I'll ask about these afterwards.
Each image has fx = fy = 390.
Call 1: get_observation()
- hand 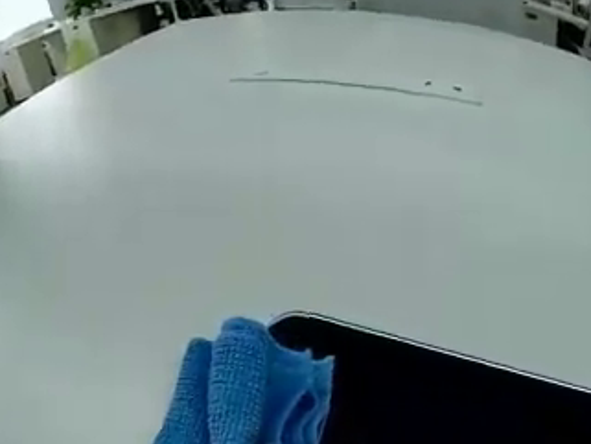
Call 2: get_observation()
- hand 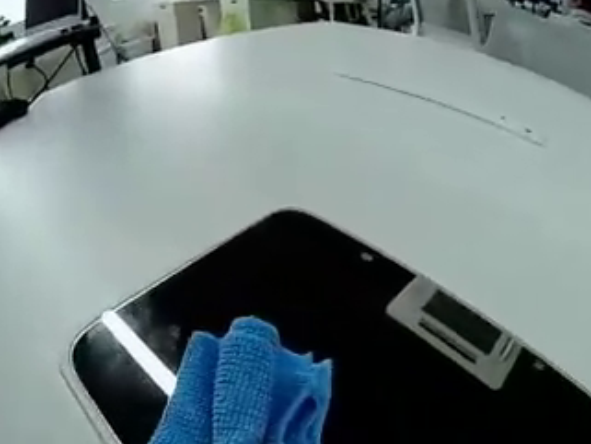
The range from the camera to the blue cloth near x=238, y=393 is eleven centimetres.
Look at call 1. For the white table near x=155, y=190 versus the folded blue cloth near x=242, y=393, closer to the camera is the folded blue cloth.
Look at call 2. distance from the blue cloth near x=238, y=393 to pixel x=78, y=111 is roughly forty-nine centimetres
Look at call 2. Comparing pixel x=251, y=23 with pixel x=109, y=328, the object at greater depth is pixel x=251, y=23.
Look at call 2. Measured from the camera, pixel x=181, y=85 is fifty-one centimetres away.
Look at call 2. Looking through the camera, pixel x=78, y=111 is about forty-six centimetres away.
